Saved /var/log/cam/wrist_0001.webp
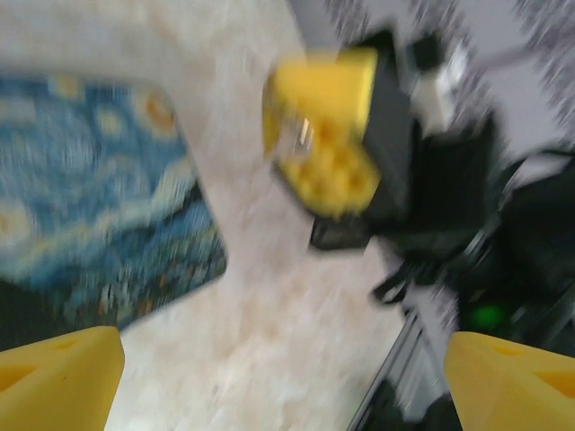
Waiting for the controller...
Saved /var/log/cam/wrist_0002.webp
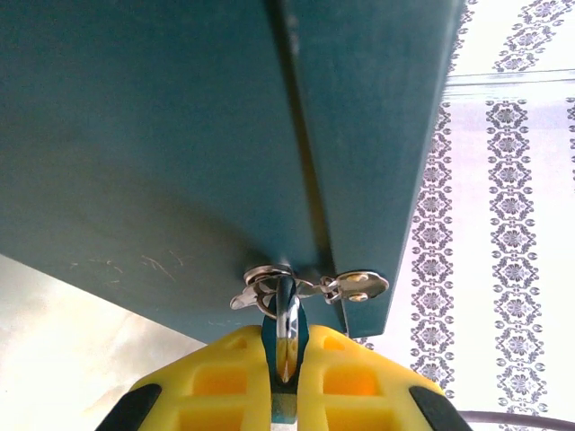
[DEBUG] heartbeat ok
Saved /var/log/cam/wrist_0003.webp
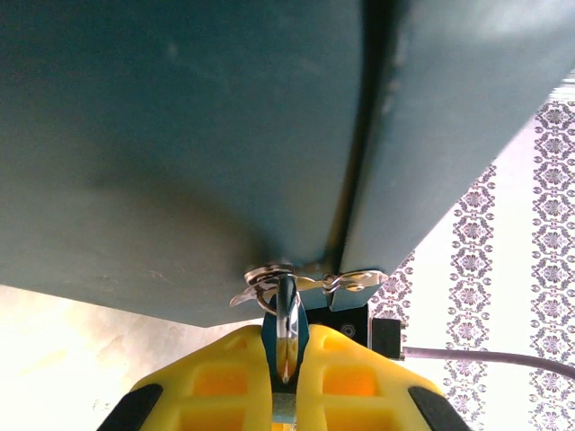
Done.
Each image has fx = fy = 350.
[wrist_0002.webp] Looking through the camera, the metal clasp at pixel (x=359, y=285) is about 9.1 centimeters away.
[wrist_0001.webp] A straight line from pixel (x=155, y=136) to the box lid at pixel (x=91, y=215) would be 6.7 centimeters long.
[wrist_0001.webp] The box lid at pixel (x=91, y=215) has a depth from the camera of 16.8 centimeters.
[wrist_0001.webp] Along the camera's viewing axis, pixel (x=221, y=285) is 32.0 centimeters out.
